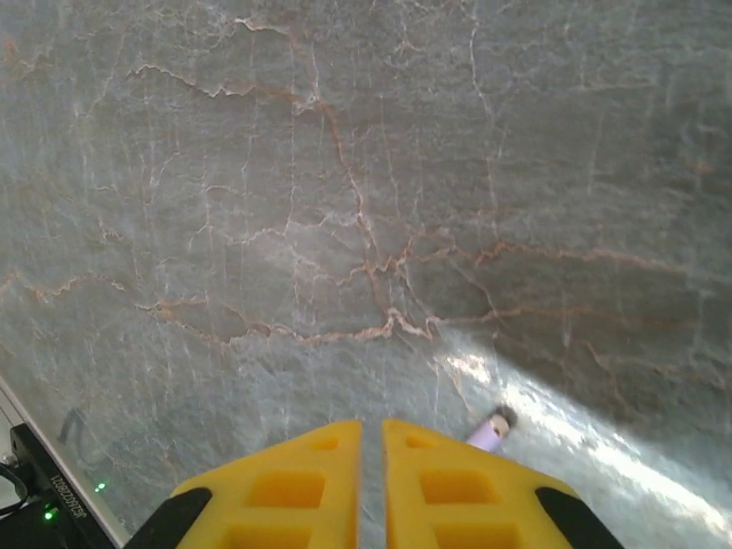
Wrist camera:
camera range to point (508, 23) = 93 mm.
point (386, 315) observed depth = 127 mm.
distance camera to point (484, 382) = 113 mm.
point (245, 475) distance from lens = 67 mm.
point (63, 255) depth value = 259 mm.
